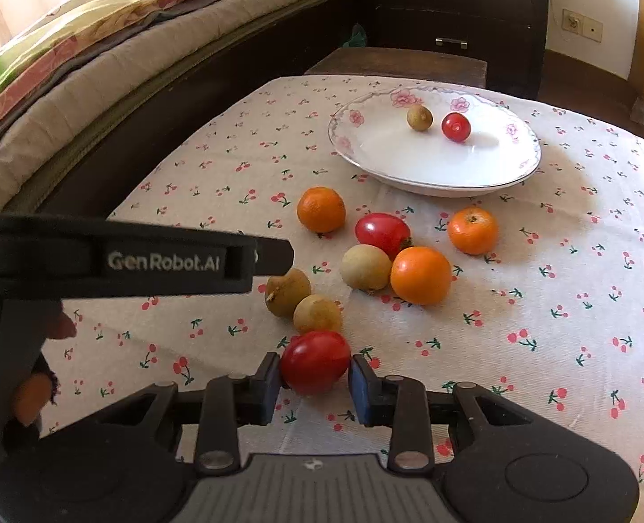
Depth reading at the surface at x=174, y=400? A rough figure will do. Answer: 79 mm
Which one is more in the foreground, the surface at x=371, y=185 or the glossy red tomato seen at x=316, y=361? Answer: The glossy red tomato seen at x=316, y=361
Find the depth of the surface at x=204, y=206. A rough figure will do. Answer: 283 mm
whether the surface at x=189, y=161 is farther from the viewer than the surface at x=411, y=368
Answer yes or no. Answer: Yes
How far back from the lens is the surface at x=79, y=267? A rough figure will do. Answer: 63 mm
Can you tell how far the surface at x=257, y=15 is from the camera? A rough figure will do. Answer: 474 mm
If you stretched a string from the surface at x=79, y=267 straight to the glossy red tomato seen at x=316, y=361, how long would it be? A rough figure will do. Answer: 96 mm
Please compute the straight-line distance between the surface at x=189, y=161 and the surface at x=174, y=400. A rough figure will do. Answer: 313 mm
